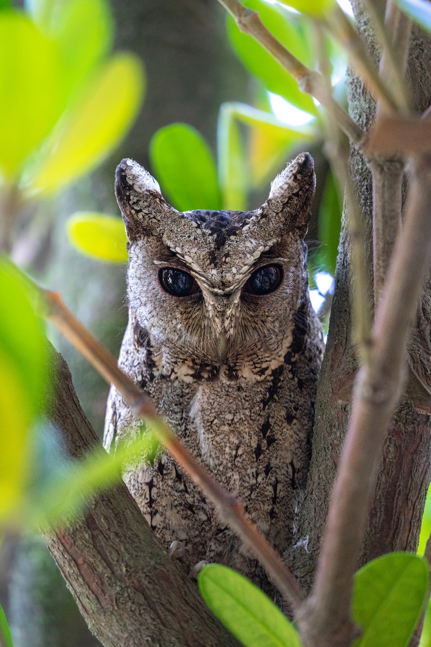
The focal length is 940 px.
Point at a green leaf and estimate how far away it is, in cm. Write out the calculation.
Location: (91, 125)
Opposite edges: (39, 191), (140, 62)
Size in the image = sqrt((140 - 39)^2 + (191 - 62)^2) = 164 px
Actual size ≈ 6.1 cm
Distance = focal length * actual size / size in the image = 940 * 6.1 / 164 = 35.0 cm
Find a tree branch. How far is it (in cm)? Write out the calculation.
Location: (174, 445)
Opposite edges: (40, 290), (301, 598)
Size in the image = sqrt((301 - 40)^2 + (598 - 290)^2) = 404 px
Actual size ≈ 18.0 cm
Distance = focal length * actual size / size in the image = 940 * 18.0 / 404 = 41.9 cm
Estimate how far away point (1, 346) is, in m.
0.36
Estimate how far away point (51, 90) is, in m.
0.35
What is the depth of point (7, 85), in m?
0.34
